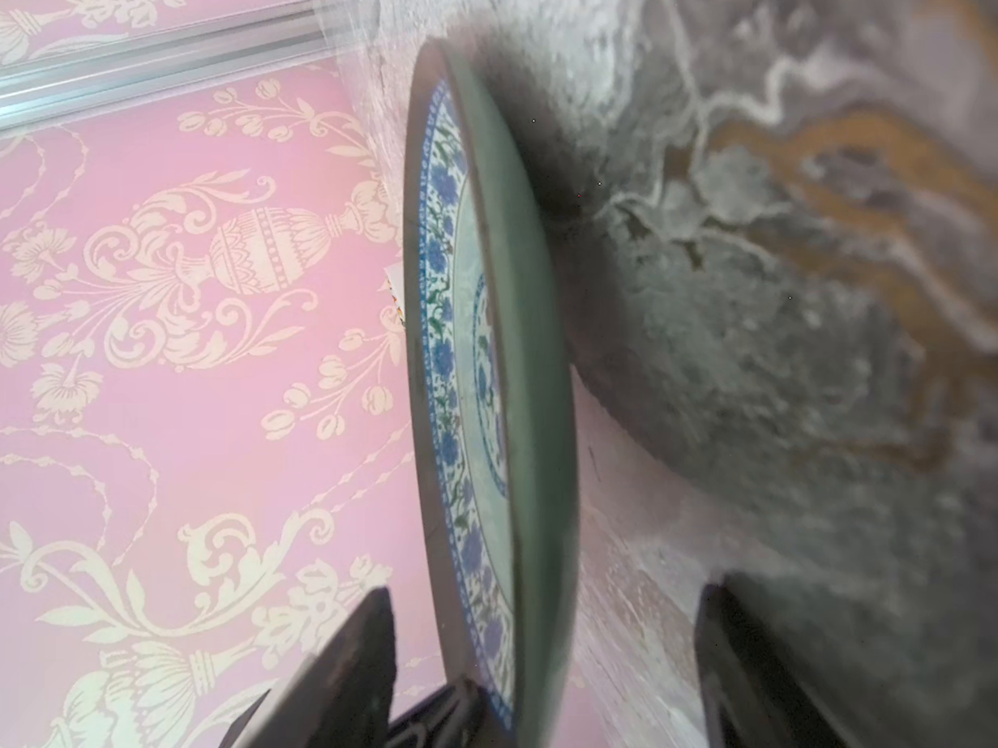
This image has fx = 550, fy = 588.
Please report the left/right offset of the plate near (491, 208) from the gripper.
0.006 meters left
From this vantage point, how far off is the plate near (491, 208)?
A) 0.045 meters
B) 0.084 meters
B) 0.084 meters
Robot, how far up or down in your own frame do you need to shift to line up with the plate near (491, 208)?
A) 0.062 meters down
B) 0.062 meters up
B) 0.062 meters up
